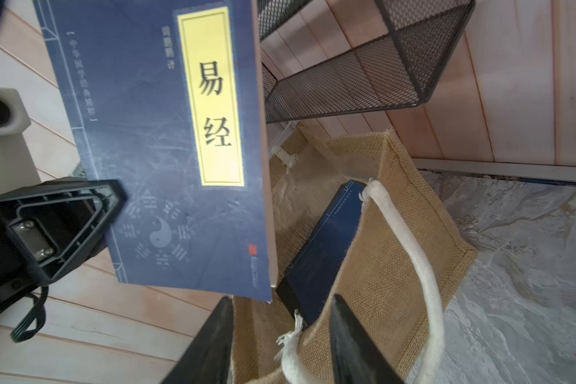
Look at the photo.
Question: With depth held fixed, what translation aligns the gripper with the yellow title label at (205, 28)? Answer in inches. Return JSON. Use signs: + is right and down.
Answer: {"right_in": -1.6, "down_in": -4.0}

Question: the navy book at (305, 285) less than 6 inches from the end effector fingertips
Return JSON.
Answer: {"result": false}

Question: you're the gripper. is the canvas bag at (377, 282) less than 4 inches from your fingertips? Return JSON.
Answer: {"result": false}

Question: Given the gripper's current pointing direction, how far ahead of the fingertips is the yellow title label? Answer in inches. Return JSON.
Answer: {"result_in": 2.7}

